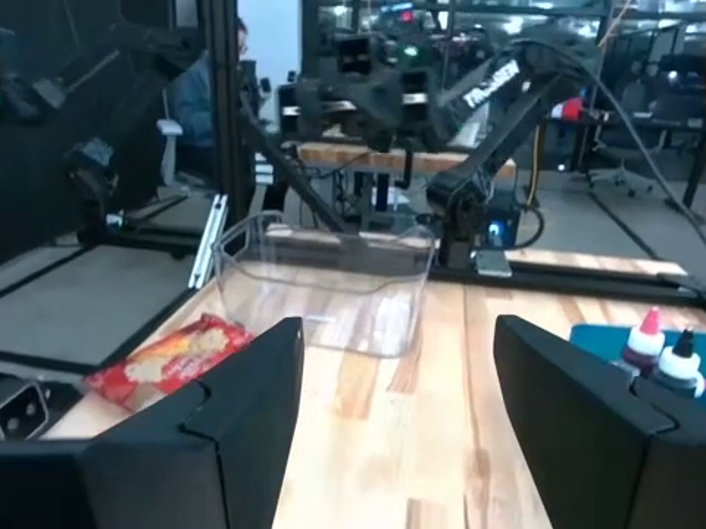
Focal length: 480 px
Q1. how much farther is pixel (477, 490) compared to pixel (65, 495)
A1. About 34.7 cm

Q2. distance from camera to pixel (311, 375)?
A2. About 51.3 cm

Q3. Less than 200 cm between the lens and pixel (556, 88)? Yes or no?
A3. Yes

